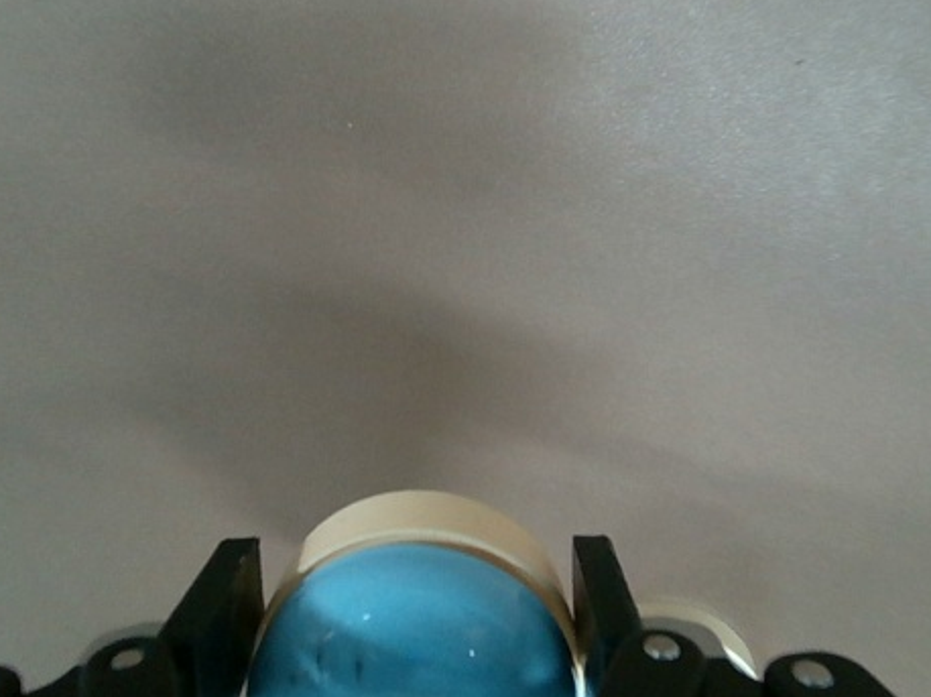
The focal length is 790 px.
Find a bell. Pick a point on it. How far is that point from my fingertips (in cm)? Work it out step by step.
Where the fingertips would meet: pixel (414, 570), depth: about 16.4 cm
Bell: pixel (415, 647), depth: about 12.0 cm
Forward = object depth - fingertip depth = 12.0 - 16.4 = -4.4 cm
Right of the fingertips: about 0.3 cm
Down from the fingertips: about -0.4 cm
Straight-line distance = sqrt(forward^2 + right^2 + down^2) = sqrt((-4.4)^2 + 0.3^2 + (-0.4)^2) = 4.4 cm
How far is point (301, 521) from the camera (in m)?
0.231
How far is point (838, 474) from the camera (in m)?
0.216
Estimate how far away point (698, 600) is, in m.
0.229
